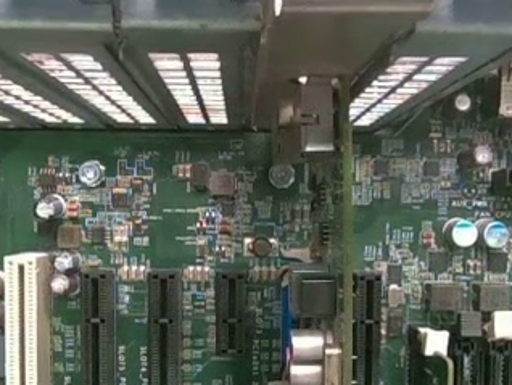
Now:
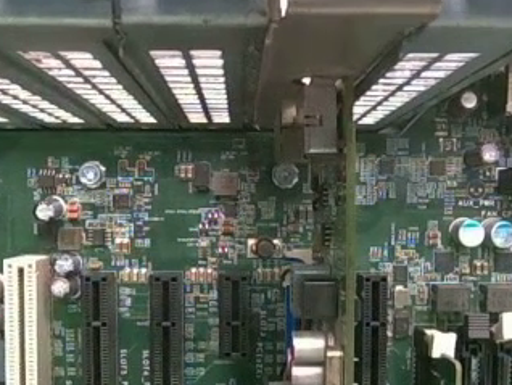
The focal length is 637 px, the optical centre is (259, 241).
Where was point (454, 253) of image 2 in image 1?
[448, 253]
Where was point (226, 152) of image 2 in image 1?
[223, 152]
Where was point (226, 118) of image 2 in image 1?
[223, 119]
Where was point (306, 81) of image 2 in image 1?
[303, 80]
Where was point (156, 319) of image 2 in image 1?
[154, 316]
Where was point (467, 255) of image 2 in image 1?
[461, 255]
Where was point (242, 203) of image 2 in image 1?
[239, 203]
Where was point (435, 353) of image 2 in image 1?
[428, 351]
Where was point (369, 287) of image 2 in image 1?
[364, 286]
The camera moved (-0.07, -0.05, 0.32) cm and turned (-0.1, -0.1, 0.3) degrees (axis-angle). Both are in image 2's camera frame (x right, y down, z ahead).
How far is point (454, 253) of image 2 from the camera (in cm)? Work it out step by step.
Match in image 1: (448, 253)
Lens distortion: small
Without the rotation = (448, 253) rotated by (0.1, 0.1, -0.3) degrees = (449, 251)
Disparity in x = 449 - 454 = -5 px, too small to triangulate
Depth: about 19.4 cm
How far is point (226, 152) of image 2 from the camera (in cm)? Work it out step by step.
Match in image 1: (223, 152)
Lens distortion: small
Without the rotation = (223, 152) rotated by (0.1, 0.1, -0.3) degrees = (224, 151)
Disparity in x = 224 - 226 = -2 px, too small to triangulate
Depth: about 19.1 cm
